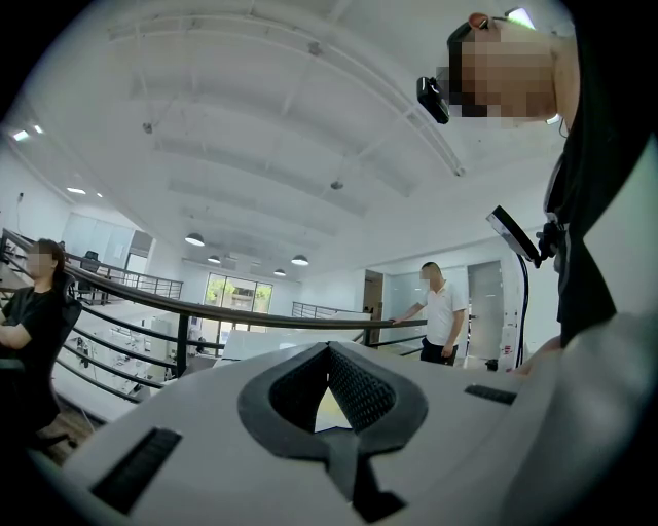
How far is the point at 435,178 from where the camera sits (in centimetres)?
250.6

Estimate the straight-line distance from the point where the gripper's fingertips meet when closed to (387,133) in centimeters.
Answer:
279.8

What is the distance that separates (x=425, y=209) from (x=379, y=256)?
140.4 cm

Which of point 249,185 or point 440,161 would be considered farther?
point 249,185

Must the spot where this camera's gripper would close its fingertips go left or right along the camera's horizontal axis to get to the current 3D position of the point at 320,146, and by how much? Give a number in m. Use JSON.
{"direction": "left", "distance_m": 0.159}

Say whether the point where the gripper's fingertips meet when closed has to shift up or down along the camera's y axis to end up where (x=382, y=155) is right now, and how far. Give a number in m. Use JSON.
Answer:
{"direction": "up", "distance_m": 1.953}

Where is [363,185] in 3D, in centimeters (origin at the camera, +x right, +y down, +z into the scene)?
(77.3, -174.9, 320.8)

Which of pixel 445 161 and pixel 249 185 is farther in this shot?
pixel 249 185

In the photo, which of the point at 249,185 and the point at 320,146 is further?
the point at 249,185

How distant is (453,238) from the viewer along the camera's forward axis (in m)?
2.14

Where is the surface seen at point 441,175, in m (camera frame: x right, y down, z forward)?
(2.184, -1.718, 2.380)

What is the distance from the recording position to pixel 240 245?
19.400ft

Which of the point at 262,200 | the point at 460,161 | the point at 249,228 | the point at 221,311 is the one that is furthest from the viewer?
the point at 249,228

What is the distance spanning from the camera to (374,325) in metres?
1.34

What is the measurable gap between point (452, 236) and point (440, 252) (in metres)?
0.35

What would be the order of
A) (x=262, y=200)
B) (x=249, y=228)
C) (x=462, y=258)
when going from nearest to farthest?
1. (x=462, y=258)
2. (x=262, y=200)
3. (x=249, y=228)

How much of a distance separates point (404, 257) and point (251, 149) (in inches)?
146.88

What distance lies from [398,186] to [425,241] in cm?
127.2

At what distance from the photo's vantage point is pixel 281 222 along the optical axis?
4776 mm

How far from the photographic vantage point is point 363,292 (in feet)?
14.84

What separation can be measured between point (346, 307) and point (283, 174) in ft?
12.91

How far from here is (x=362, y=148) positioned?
7.485 ft

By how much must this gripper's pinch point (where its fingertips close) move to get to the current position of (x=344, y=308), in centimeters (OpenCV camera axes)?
(48.1, 132.5, 447.8)

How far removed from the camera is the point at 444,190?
2345 mm

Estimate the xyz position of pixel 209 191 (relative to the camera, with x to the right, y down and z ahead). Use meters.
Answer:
(-3.266, -1.972, 3.404)

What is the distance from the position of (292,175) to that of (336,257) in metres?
2.71

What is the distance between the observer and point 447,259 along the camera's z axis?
10.964 feet
